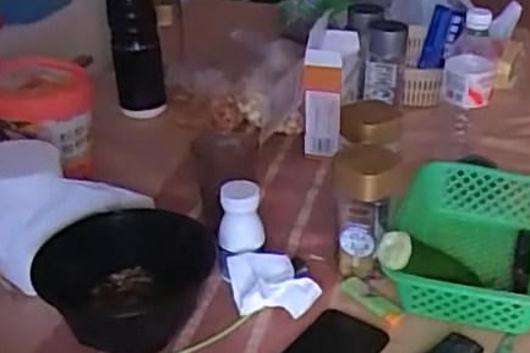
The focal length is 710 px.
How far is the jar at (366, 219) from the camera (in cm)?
77.9
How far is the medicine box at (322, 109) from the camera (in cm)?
99.5
